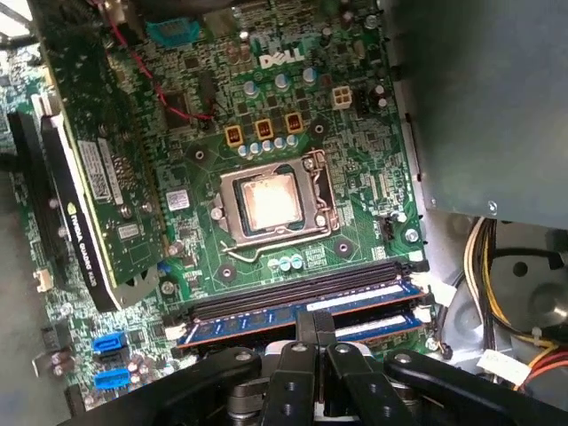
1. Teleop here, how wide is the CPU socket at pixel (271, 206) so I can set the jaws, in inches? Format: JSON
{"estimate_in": 2.0}
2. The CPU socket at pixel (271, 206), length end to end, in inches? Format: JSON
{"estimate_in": 2.9}
